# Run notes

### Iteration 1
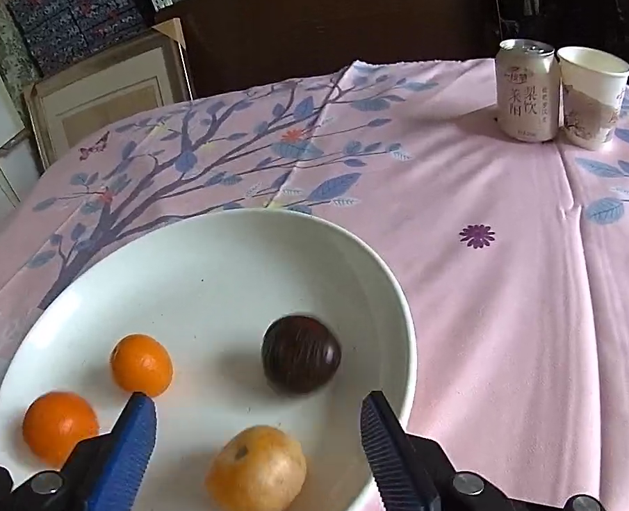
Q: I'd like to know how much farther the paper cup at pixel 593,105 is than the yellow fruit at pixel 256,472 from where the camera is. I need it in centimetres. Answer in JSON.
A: {"result_cm": 15.8}
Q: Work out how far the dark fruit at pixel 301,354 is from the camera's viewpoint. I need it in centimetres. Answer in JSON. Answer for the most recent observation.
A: {"result_cm": 20.9}

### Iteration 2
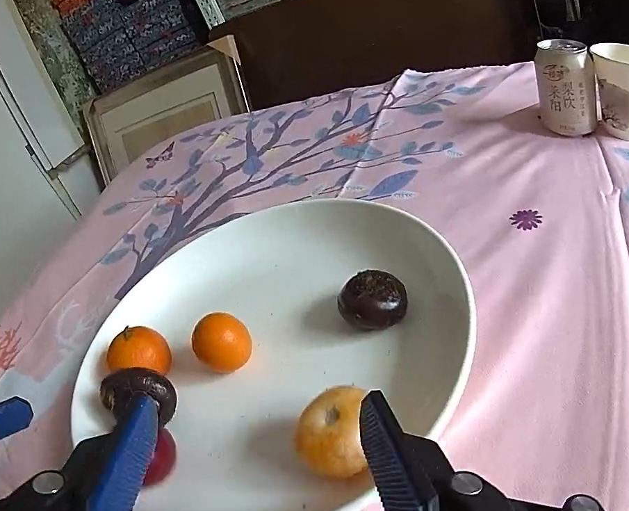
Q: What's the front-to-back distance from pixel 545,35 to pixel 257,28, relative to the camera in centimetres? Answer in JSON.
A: {"result_cm": 28.4}
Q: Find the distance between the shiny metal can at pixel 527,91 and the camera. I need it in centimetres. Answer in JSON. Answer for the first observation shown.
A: {"result_cm": 33.5}
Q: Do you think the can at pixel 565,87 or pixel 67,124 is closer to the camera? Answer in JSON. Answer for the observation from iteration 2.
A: {"result": "can at pixel 565,87"}
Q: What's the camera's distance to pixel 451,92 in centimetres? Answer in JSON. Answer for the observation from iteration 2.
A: {"result_cm": 51.3}
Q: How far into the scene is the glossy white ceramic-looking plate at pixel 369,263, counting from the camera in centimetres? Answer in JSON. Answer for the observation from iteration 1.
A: {"result_cm": 23.6}
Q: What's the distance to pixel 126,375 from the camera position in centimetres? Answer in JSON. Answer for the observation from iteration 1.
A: {"result_cm": 20.8}
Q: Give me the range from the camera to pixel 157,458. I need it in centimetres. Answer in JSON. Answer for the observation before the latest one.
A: {"result_cm": 19.8}
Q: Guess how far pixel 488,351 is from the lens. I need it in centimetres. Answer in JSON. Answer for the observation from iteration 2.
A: {"result_cm": 22.2}
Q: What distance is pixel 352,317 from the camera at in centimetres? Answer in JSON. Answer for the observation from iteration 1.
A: {"result_cm": 23.3}
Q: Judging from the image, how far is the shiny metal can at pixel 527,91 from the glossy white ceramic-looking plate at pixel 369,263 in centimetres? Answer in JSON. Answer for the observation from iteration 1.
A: {"result_cm": 24.7}
